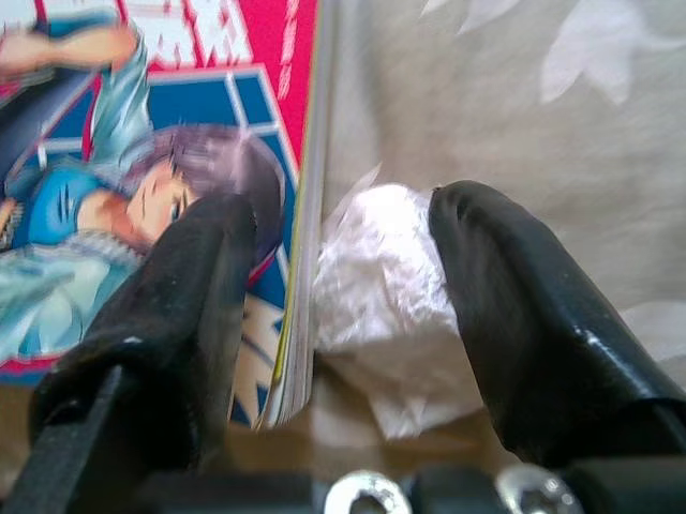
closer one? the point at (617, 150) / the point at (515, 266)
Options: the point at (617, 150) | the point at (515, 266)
the point at (515, 266)
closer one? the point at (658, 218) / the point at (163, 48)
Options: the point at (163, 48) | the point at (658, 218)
the point at (658, 218)
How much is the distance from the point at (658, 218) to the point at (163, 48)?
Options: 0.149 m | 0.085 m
0.149 m
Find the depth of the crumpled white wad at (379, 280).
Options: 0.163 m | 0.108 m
0.108 m
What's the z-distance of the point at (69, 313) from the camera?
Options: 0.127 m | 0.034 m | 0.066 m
0.127 m
